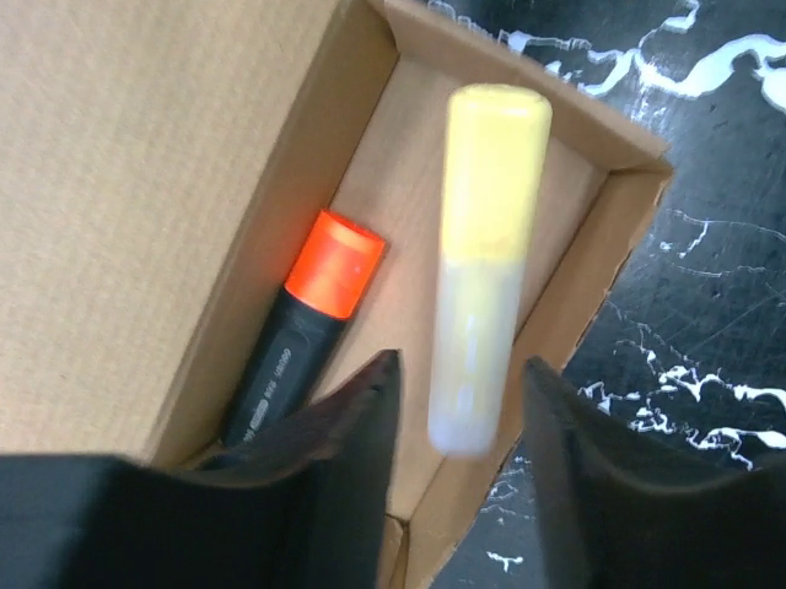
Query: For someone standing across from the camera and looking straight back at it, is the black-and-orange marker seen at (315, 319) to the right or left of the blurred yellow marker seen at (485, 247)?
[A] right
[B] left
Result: A
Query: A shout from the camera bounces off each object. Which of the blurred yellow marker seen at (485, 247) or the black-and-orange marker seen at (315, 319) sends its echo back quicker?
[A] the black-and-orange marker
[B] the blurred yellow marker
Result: B
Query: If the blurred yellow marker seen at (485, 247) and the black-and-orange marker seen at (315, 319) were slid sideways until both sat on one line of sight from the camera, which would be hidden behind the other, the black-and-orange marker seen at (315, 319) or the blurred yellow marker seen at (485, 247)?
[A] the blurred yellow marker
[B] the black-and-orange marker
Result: B
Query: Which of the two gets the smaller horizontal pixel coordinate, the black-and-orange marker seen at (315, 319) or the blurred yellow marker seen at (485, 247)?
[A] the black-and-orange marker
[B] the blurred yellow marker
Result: A
